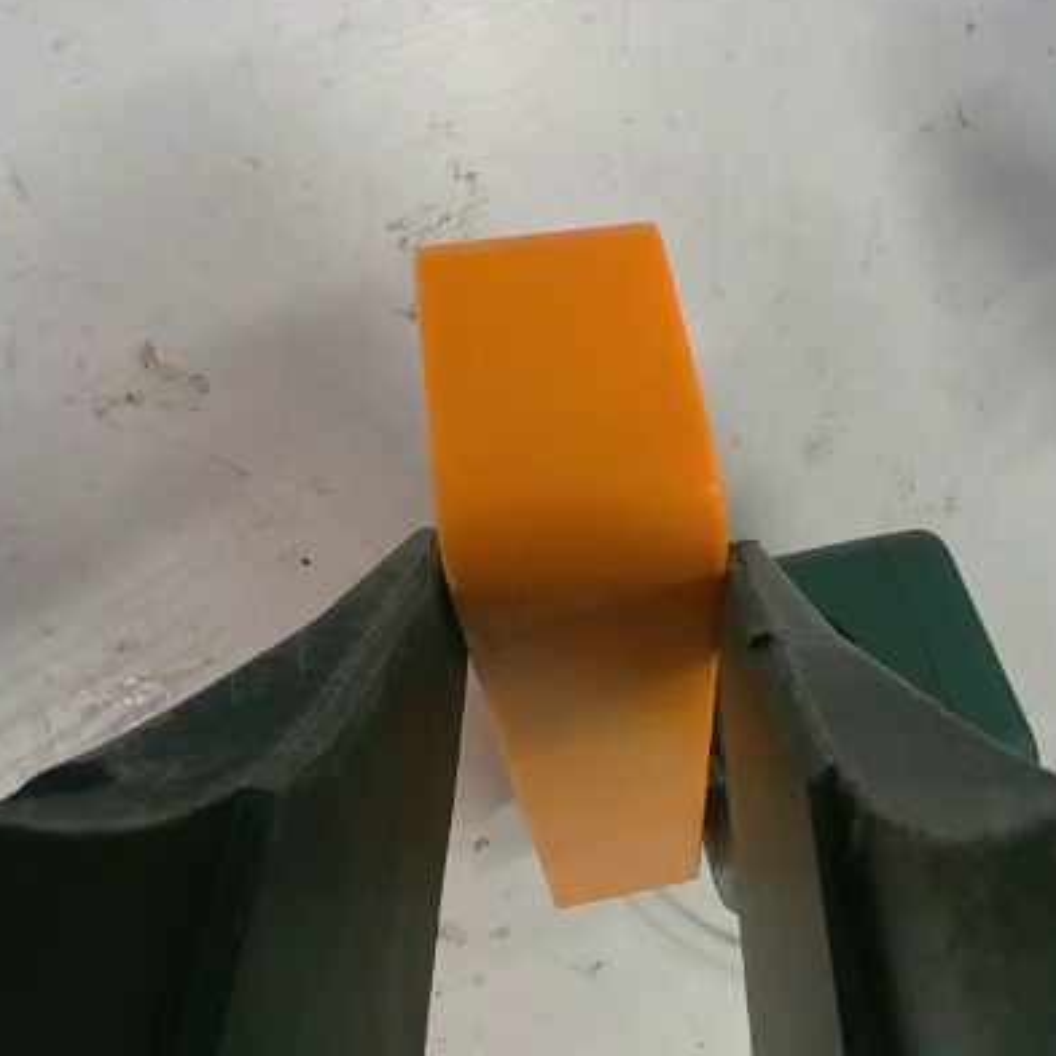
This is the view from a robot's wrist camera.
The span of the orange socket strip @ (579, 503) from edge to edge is 30 mm.
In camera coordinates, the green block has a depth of 229 mm.
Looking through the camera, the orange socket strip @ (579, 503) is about 122 mm away.
